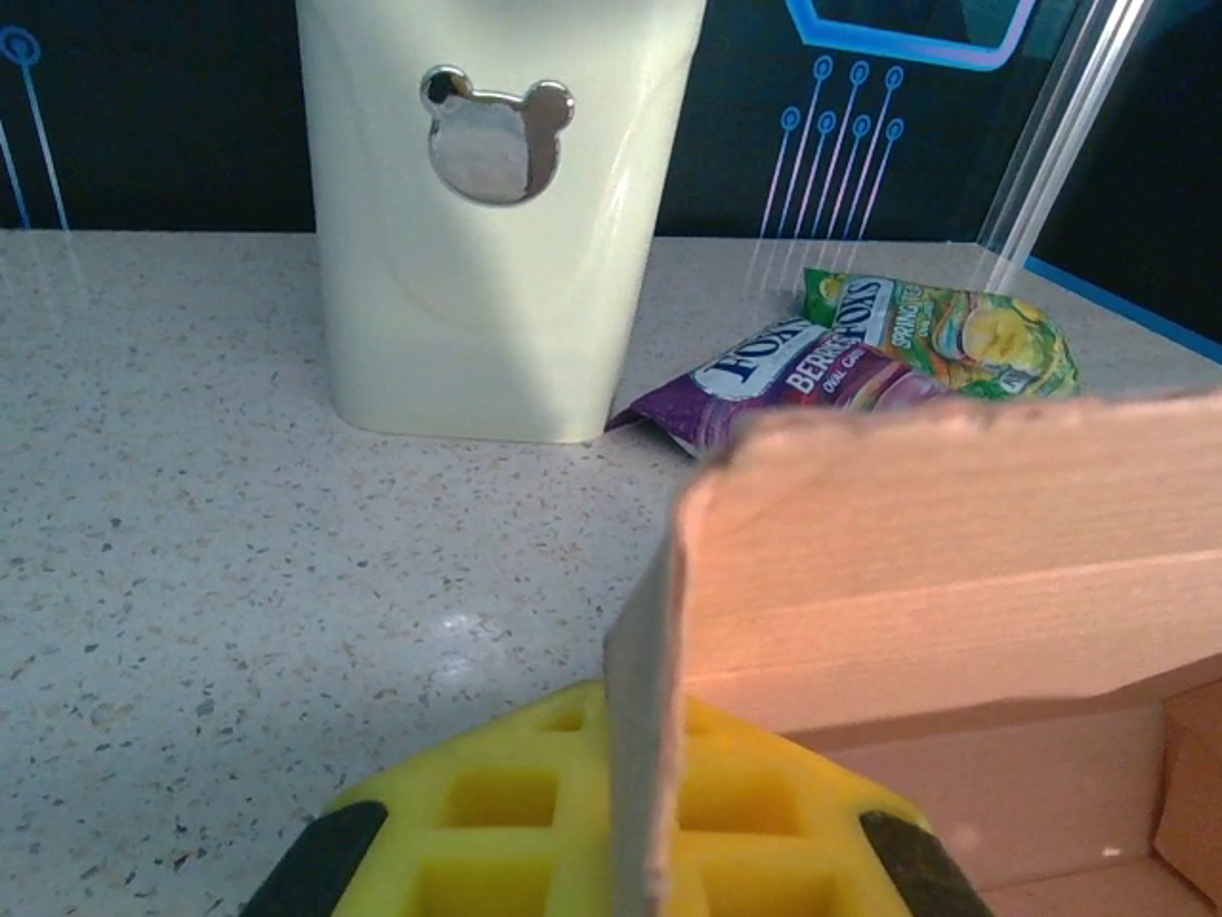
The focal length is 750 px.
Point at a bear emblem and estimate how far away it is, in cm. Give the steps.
Location: (497, 149)
Endpoints: (430, 130), (559, 148)
Span in the image = √((559 − 430)² + (148 − 130)²) = 130 px
True span ≈ 4.1 cm
Depth = focal length × true span ÷ span in the image = 750 × 4.1 ÷ 130 = 23.7 cm
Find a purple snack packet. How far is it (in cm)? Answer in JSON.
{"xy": [781, 375], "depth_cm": 31.0}
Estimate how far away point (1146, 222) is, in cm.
64.1
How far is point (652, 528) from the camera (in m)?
0.277
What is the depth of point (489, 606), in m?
0.232
